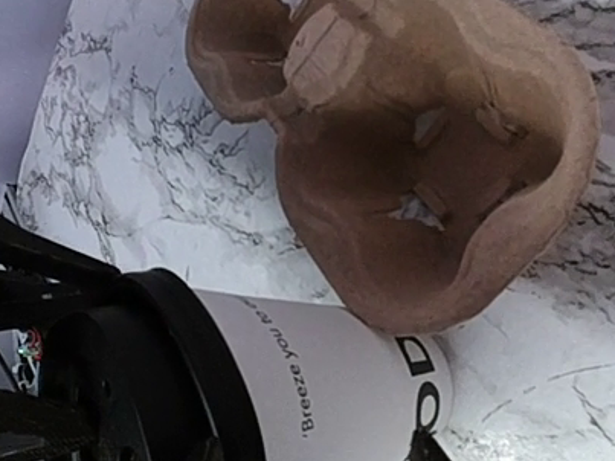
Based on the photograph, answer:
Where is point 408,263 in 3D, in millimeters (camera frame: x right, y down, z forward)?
(35, 11, 179)

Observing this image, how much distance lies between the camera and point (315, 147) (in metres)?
0.197

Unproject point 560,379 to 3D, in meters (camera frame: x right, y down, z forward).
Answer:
(0.084, 0.051, 0.158)

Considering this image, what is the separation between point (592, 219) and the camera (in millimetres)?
156

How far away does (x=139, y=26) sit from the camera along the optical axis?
0.393m

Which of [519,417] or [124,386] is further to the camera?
[519,417]

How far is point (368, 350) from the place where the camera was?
0.154 meters

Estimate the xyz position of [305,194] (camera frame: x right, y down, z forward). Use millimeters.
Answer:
(-1, -13, 192)

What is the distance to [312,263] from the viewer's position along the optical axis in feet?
0.788

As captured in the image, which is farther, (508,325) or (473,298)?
(508,325)

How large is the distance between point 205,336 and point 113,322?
22 millimetres

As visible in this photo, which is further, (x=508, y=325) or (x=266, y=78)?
(x=266, y=78)

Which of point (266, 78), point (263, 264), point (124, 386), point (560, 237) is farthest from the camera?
point (263, 264)

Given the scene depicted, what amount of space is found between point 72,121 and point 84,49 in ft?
0.251

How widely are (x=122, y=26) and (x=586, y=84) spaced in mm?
405

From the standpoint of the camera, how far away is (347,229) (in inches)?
6.98

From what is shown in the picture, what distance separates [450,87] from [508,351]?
101 mm

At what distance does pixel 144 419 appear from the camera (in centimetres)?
10.1

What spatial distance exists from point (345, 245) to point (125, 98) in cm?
28.9

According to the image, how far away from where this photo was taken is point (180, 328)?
0.112 metres

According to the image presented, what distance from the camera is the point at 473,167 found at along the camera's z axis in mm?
185

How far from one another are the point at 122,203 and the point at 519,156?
0.970 feet

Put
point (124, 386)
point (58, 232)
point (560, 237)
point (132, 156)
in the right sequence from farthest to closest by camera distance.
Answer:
point (58, 232) → point (132, 156) → point (560, 237) → point (124, 386)
